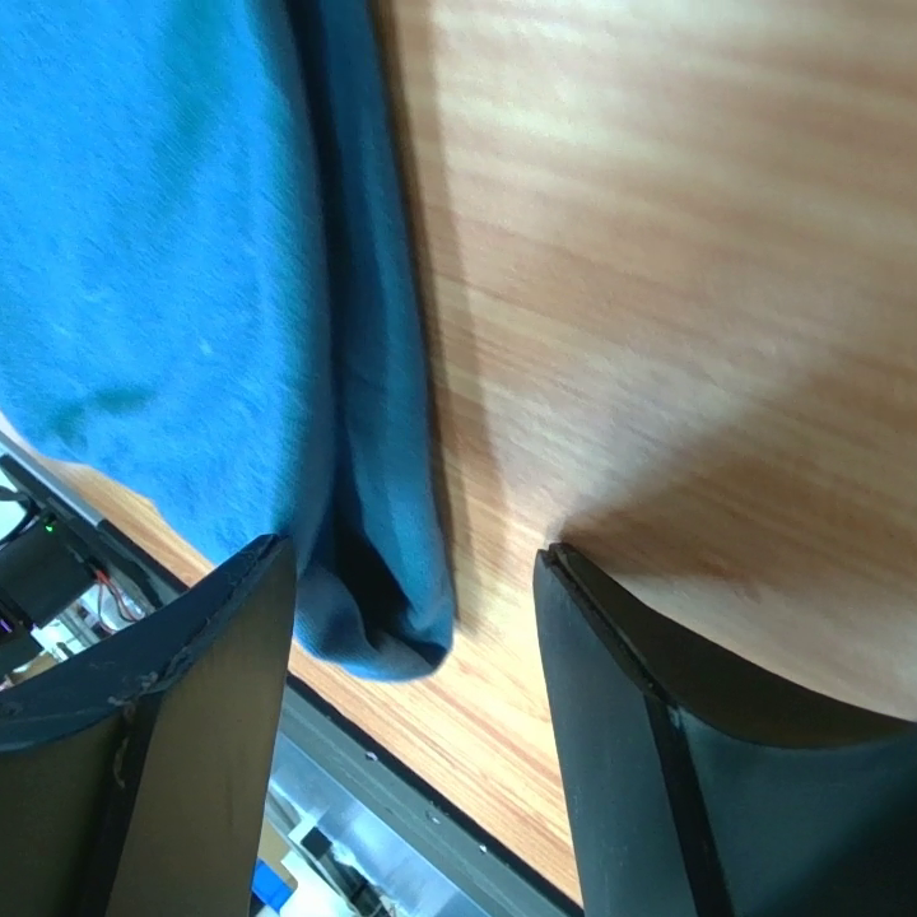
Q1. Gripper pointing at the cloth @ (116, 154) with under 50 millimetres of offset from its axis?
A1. No.

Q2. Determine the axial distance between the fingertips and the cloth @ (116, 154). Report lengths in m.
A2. About 0.054 metres.

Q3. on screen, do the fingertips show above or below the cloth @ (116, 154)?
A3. Below.

